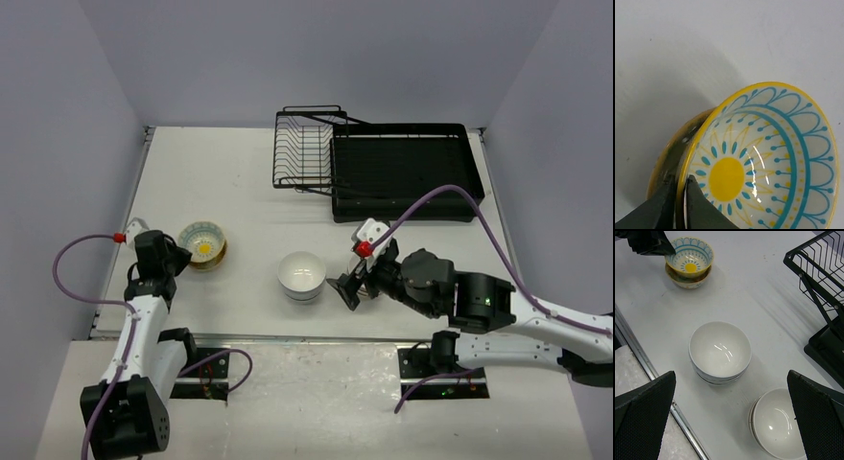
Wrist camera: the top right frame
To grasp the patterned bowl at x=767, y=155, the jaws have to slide right.
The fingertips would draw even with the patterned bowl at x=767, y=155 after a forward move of 0.049 meters.
